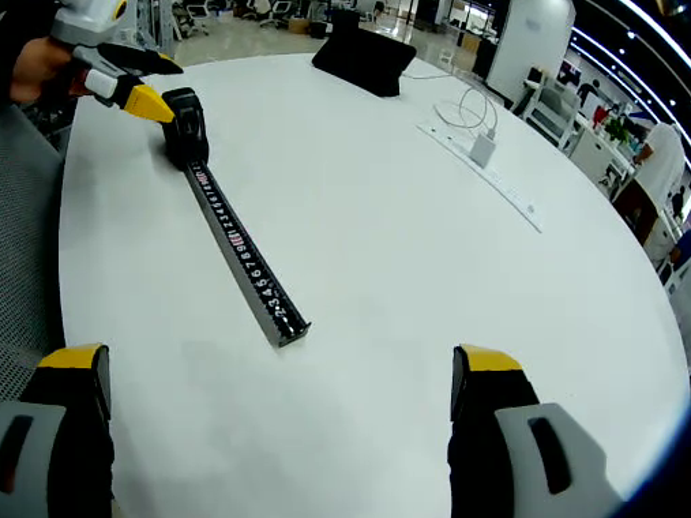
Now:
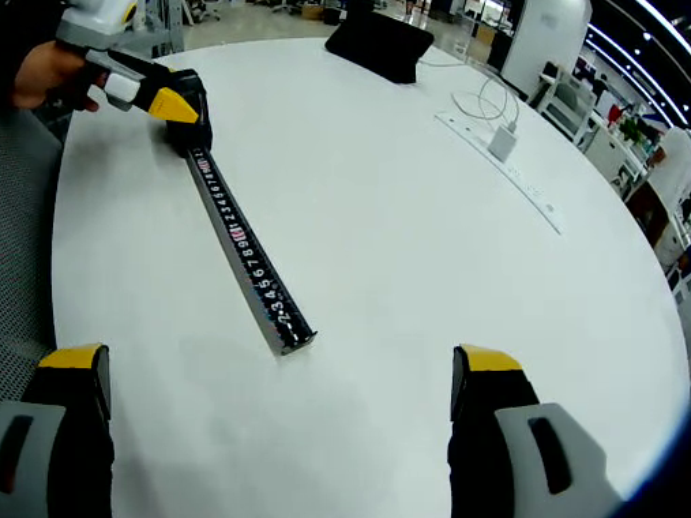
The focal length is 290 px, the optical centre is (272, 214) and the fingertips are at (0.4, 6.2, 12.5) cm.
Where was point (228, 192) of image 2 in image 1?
[225, 202]
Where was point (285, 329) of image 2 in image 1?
[282, 322]
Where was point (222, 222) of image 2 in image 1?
[221, 229]
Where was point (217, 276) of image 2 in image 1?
[217, 280]
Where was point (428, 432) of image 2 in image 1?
[424, 432]
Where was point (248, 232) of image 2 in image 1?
[245, 237]
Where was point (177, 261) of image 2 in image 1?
[180, 265]
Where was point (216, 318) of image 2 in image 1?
[217, 316]
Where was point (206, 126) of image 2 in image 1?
[203, 141]
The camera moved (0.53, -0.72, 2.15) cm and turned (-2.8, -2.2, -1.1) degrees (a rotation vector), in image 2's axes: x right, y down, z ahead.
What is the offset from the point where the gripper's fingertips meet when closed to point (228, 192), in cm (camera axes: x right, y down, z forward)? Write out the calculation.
In image 1: (225, 202)
Lens distortion: small
With the camera's turn undone = (225, 202) rotated by (2.8, 2.2, 1.1) degrees = (237, 187)
Disparity in x = 237 - 228 = 9 px, too small to triangulate
Depth ≈ 26.3 cm
Right of the camera = (x - centre x) × depth / focal length = (228 - 272) × 26.3 / 290 = -4.0 cm
Down from the camera = (y - centre y) × depth / focal length = (192 - 214) × 26.3 / 290 = -2.0 cm
Offset = (right, down, depth) - fingertips = (-4.0, -2.0, 26.3) - (0.4, 6.2, 12.5) = (-4.4, -8.2, 13.8) cm
Between the fingers? no
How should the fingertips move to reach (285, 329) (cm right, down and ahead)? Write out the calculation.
In image 1: (282, 322)
Lens distortion: small
With the camera's turn undone = (282, 322) rotated by (2.8, 2.2, 1.1) degrees = (291, 307)
Disparity in y = 307 - 329 = -22 px
Pixels from centre = 307 - 214 = 93 px
Depth = (focal length × move down - pixels from centre × move ahead) / disparity = (290 × (-0.72) - 93 × 2.15) / (-22) = (-208.8 - 199.95) / (-22) = -408.75 / (-22) = 18.6 cm
Right of the camera ≈ 0.9 cm
Down from the camera ≈ 7.8 cm
Offset = (right, down, depth) - fingertips = (0.9, 7.8, 18.6) - (0.4, 6.2, 12.5) = (0.5, 1.6, 6.1) cm
Between the fingers? no
